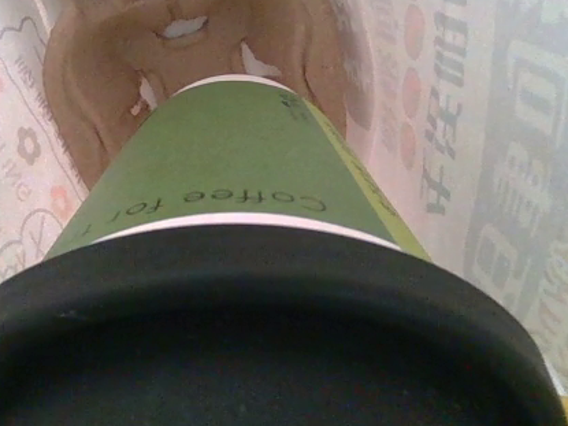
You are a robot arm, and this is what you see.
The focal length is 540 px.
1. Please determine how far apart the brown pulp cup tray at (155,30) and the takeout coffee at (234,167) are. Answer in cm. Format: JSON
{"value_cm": 14.8}
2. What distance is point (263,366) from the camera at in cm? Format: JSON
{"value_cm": 5.5}
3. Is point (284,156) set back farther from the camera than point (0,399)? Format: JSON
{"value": true}
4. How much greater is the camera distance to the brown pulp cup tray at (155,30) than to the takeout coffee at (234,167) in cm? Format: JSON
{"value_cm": 12.6}
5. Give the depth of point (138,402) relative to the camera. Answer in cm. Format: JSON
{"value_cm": 5.3}
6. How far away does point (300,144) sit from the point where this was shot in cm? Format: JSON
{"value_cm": 10.0}
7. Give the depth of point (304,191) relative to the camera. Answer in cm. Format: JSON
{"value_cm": 7.9}
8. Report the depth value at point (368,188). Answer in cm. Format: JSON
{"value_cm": 9.7}
